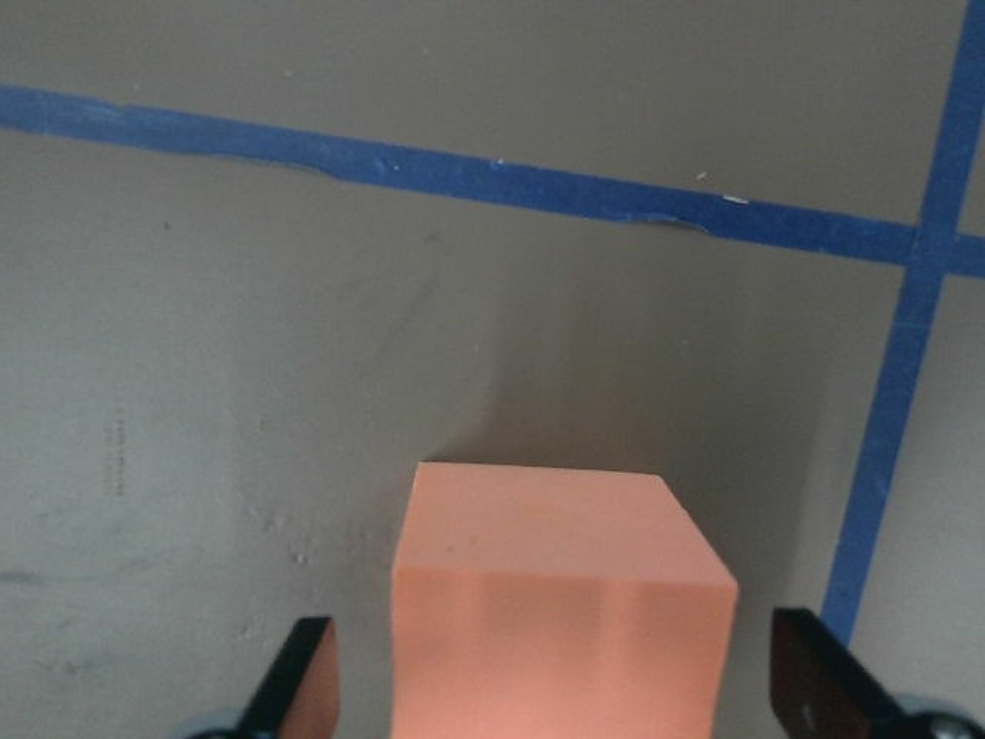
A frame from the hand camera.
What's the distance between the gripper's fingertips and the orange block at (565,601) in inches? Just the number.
1.5
